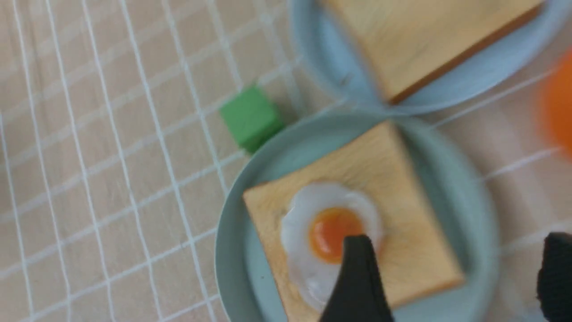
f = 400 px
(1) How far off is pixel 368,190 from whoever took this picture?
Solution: roughly 27.0 cm
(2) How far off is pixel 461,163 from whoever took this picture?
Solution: roughly 26.7 cm
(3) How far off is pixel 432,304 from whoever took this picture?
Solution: roughly 27.3 cm
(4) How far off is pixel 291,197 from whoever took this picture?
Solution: roughly 28.8 cm
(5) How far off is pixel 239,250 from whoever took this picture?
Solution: roughly 31.4 cm
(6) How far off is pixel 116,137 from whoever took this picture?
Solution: roughly 37.0 cm
